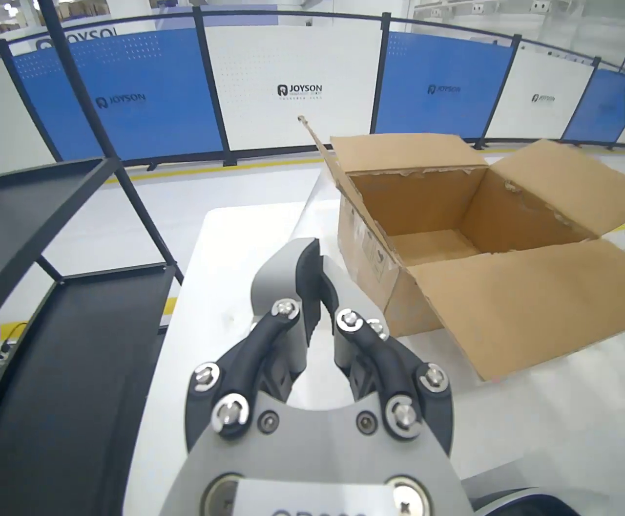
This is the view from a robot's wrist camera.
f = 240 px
<question>Which is nearest the camera out of the black rack @ (73, 318) and the point at (369, 96)?</question>
<answer>black rack @ (73, 318)</answer>
<question>Is the point at (440, 108) nearer to the point the photo was taken from than the point at (177, 92)?</question>
<answer>no</answer>
<question>Camera distance of the point at (522, 60) (metres)? Just the number.</question>
<answer>2.29</answer>
<question>Could you estimate how far the point at (79, 395) is from the camera (metres)? Just the number.</question>
<answer>0.47</answer>
<question>Work out how far the point at (355, 246) is from the camera's viewpoint. [metres] Just the number.</question>
<answer>0.38</answer>
